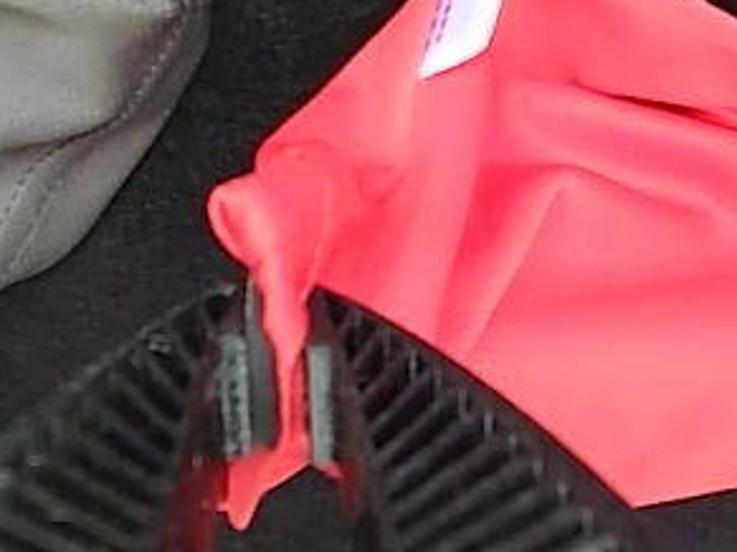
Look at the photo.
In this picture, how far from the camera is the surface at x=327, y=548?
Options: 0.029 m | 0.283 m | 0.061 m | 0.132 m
0.283 m
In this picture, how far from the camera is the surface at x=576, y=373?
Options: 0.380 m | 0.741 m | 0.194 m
0.194 m
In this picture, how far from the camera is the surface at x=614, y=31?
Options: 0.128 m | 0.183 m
0.183 m
